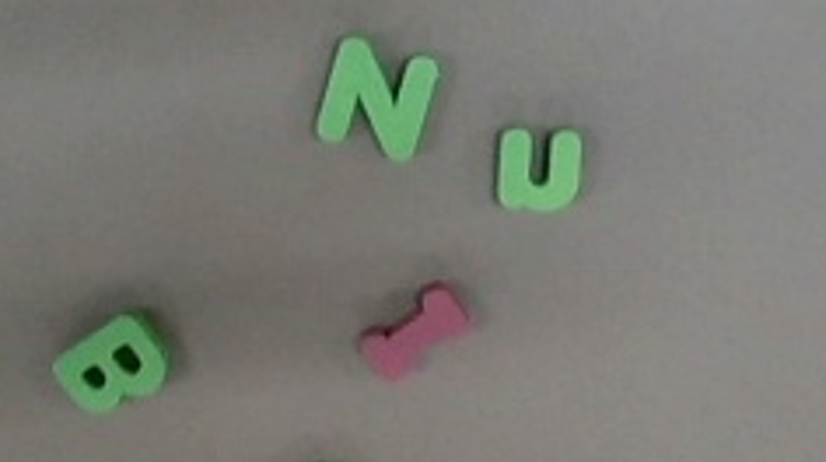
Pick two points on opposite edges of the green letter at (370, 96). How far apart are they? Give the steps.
Actual size ≈ 3.0 cm
Edges: (326, 83), (426, 114)
Size in pixels = √((426 − 326)² + (114 − 83)²) = 105 px
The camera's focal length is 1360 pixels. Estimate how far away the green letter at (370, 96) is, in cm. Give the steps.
Depth = focal length × actual size / size in pixels = 1360 × 3.0 / 105 = 38.9 cm
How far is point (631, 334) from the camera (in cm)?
41.1
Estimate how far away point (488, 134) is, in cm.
39.9
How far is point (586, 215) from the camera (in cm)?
40.4
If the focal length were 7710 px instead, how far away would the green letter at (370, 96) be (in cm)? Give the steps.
Depth = focal length × actual size / size in pixels = 7710 × 3.0 / 105 = 220.3 cm
